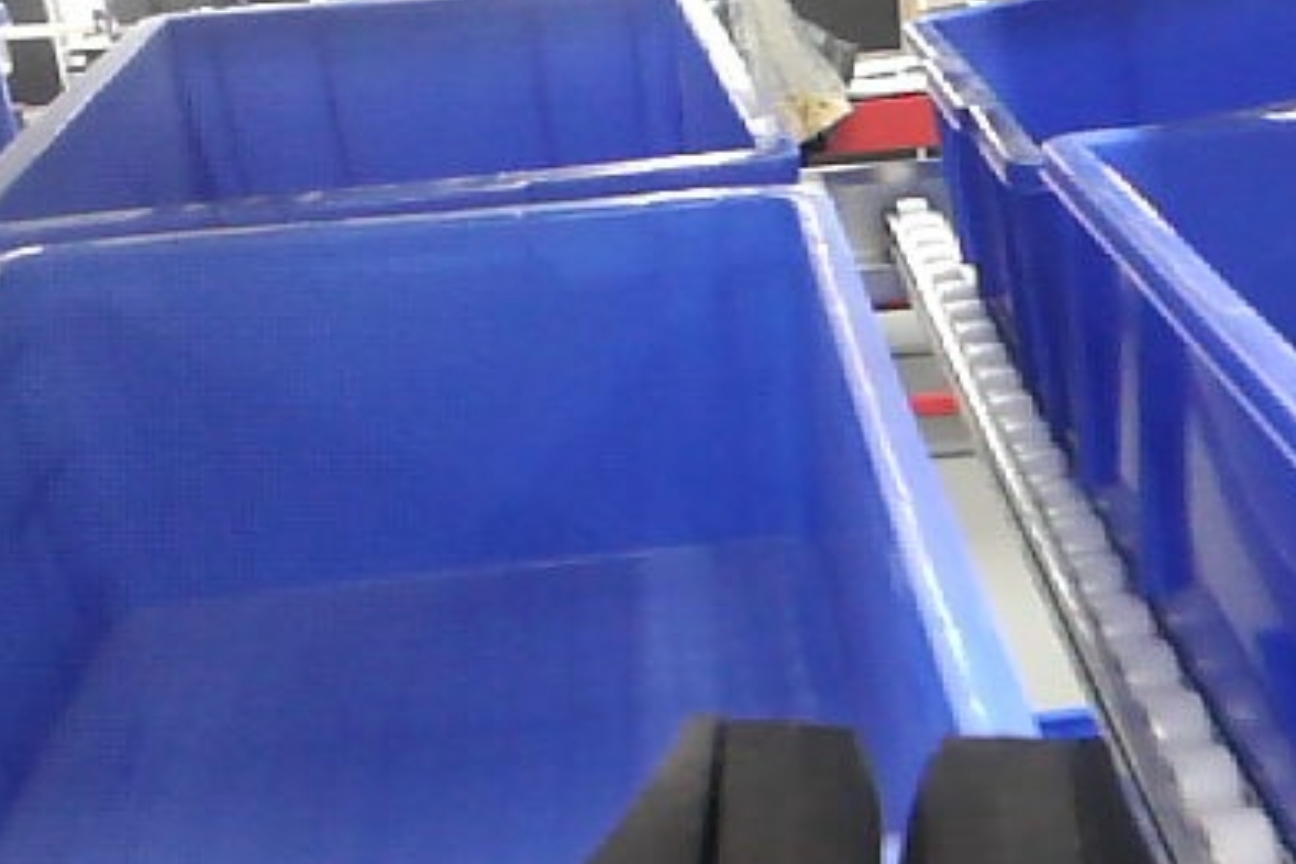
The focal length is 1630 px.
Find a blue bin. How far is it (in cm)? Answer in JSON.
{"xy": [578, 90], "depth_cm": 110.2}
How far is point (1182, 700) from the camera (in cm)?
60.8
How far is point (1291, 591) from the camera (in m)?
0.48
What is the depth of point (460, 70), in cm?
109.4
